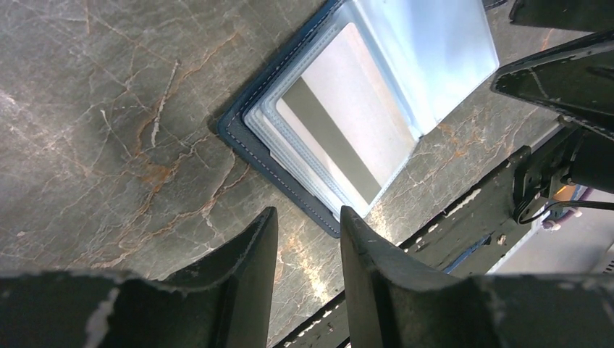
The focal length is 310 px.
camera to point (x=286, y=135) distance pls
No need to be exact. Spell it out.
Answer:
five inches
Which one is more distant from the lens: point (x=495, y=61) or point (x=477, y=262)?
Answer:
point (x=477, y=262)
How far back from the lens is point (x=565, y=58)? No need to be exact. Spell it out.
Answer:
five inches
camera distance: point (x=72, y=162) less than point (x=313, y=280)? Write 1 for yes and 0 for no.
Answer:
1
